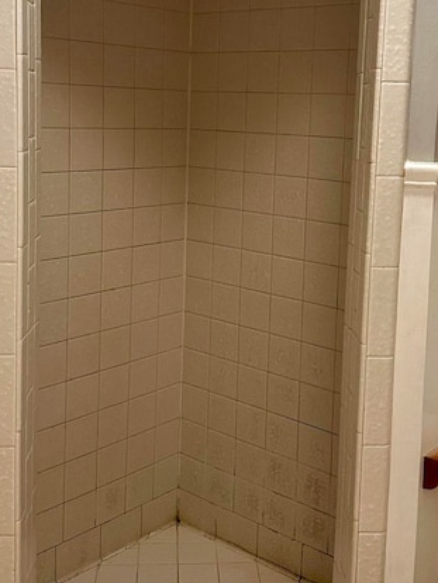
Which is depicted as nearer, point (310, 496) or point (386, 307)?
point (386, 307)

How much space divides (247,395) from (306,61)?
101 centimetres

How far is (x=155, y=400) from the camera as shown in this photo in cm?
263

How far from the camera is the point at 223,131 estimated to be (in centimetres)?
244

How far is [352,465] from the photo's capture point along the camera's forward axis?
158 cm

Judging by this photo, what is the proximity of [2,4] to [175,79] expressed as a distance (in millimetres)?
1180

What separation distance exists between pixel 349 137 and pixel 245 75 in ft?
1.32

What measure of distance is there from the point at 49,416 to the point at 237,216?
2.55ft

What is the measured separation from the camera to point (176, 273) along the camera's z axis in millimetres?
2613

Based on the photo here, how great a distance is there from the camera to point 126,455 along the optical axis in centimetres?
256

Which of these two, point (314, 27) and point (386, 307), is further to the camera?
point (314, 27)

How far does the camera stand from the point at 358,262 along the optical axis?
1.54 metres

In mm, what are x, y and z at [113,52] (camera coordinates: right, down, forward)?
(-298, -673, 2257)

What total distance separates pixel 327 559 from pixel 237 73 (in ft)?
4.67

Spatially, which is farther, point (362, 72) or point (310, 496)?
point (310, 496)

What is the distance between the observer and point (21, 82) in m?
1.35

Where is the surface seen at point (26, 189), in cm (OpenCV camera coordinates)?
(-34, -18, 144)

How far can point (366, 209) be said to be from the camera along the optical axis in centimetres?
147

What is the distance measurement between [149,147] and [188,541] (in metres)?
1.24

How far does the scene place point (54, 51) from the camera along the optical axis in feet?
6.94

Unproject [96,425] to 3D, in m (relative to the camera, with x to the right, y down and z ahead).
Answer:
(-0.35, 0.39, 2.45)
